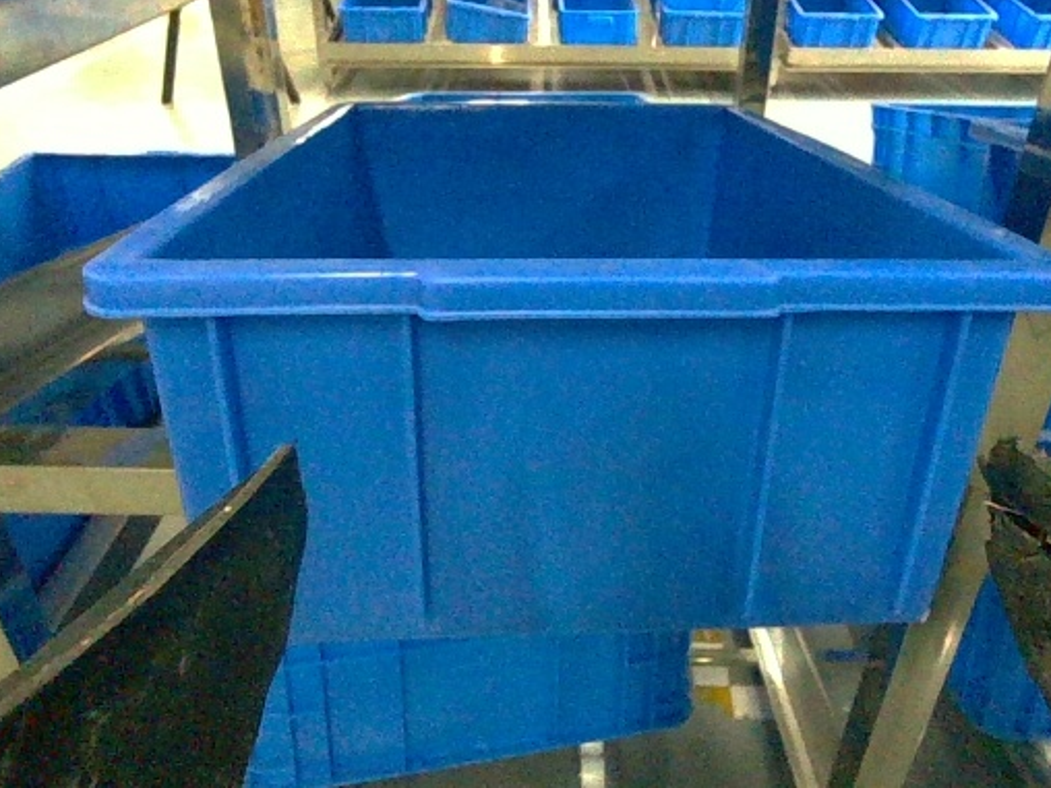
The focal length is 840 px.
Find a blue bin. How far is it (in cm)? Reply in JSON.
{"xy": [526, 321], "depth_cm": 28.9}
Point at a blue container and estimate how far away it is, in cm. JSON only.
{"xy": [354, 710], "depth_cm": 70.4}
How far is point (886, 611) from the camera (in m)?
0.365
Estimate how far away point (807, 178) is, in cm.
53.1
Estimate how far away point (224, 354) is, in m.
0.289
